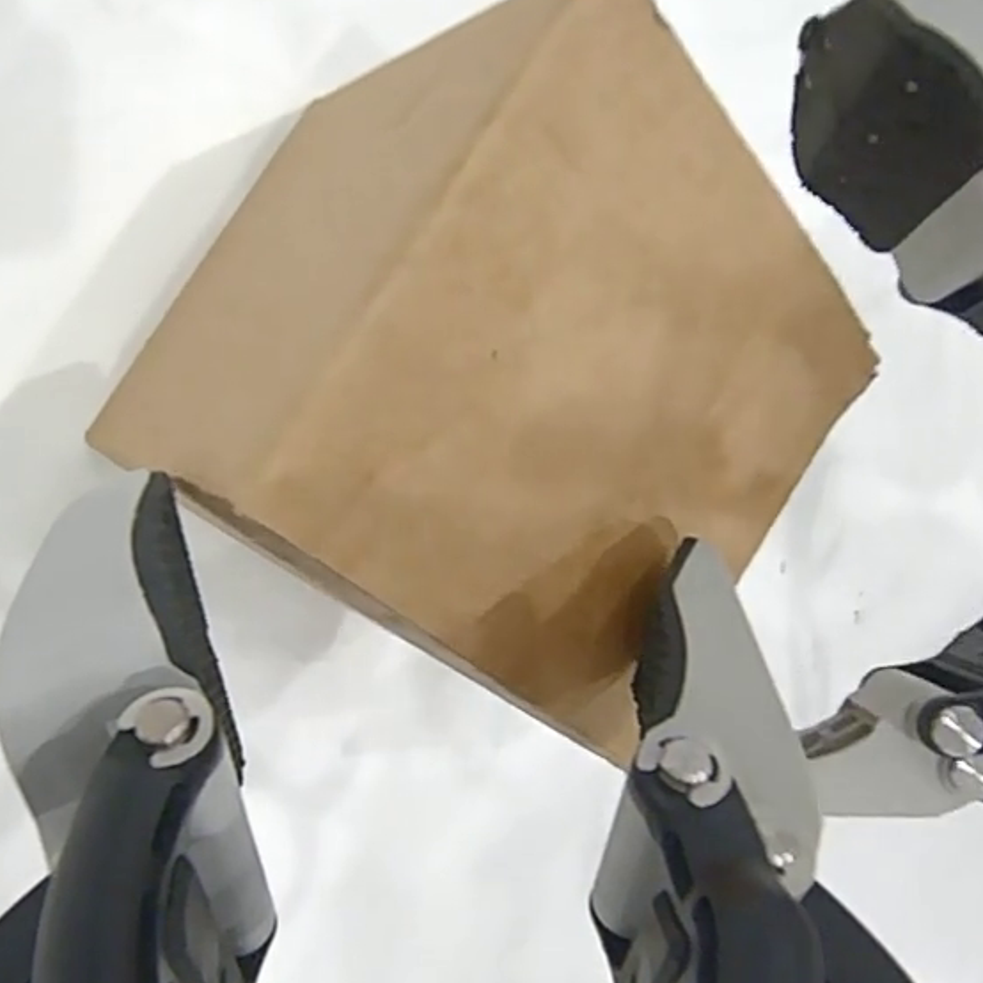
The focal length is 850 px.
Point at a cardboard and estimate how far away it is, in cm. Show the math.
Position in the image: (510, 329)
Edge pixels: (351, 604), (693, 68)
Apparent size = √((693 - 351)² + (604 - 68)²) = 636 px
Physical size ≈ 8.1 cm
Depth = focal length × physical size / apparent size = 850 × 8.1 / 636 = 10.8 cm
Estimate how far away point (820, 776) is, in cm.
14.4
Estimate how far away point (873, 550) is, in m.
0.305
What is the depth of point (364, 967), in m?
0.219
